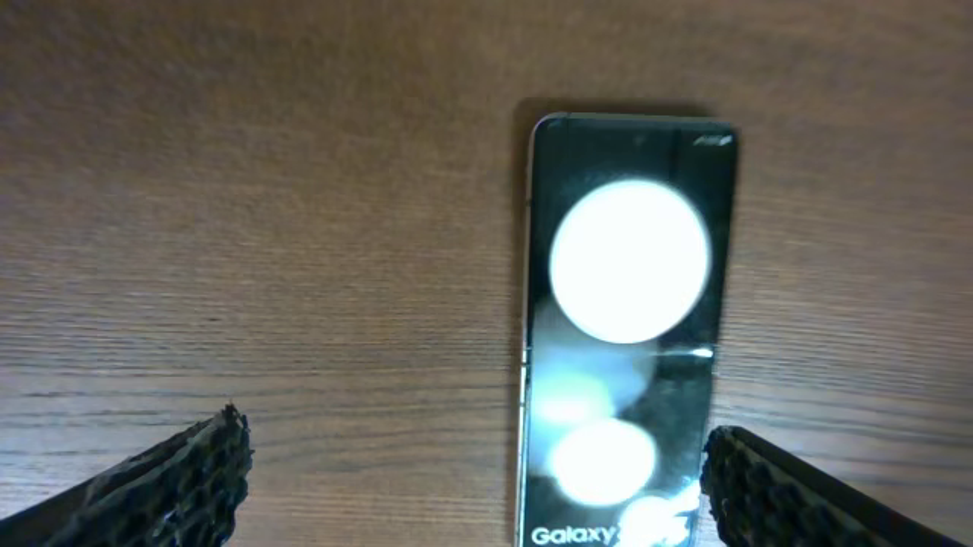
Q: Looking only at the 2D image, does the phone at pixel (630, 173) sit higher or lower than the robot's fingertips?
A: higher
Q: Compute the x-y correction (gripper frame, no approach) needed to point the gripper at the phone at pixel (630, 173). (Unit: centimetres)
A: 4.8 right; 3.0 up
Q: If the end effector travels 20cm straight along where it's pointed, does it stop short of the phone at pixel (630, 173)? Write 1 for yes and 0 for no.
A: 0
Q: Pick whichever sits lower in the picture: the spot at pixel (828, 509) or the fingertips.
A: the spot at pixel (828, 509)
